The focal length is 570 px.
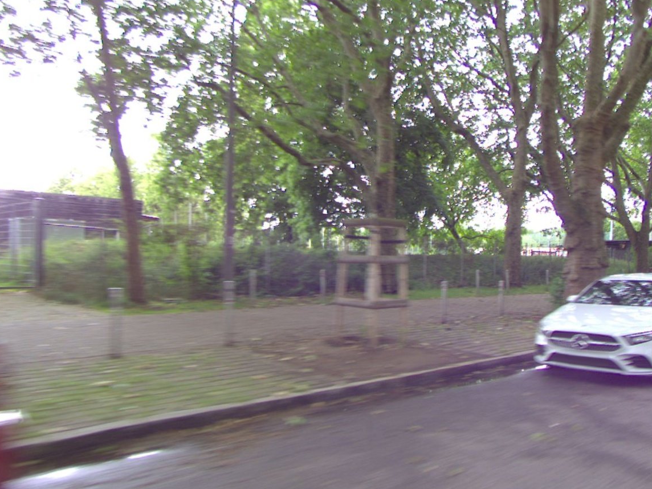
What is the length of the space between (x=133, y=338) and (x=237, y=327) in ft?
6.78

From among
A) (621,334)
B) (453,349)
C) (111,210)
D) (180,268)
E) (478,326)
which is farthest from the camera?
(111,210)

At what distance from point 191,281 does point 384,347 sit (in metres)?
8.79

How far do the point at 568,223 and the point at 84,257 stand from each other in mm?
13383

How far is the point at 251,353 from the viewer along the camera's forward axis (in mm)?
8232

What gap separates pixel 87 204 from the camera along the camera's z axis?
1379 inches

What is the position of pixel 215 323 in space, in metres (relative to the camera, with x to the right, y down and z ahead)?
(-2.16, 1.48, 10.98)

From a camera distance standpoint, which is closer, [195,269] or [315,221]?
[195,269]

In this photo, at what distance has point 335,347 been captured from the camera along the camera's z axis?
27.1ft

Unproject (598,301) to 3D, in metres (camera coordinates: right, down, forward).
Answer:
(4.15, 0.83, 8.55)

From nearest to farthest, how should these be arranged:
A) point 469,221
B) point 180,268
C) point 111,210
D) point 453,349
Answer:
point 453,349
point 180,268
point 111,210
point 469,221

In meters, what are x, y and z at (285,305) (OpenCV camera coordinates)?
(-1.05, 1.51, 14.45)

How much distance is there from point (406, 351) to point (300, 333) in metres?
2.57

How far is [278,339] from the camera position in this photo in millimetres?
9395

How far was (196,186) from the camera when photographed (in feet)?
68.3

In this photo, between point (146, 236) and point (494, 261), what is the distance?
18909mm

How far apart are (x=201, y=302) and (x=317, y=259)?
7.61 metres

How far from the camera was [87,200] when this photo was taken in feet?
115

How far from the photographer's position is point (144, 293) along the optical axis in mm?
14925

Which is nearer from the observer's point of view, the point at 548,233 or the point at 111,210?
the point at 548,233

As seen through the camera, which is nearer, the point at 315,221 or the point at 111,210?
the point at 315,221

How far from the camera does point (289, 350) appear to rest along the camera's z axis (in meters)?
8.40

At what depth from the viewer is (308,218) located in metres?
27.4
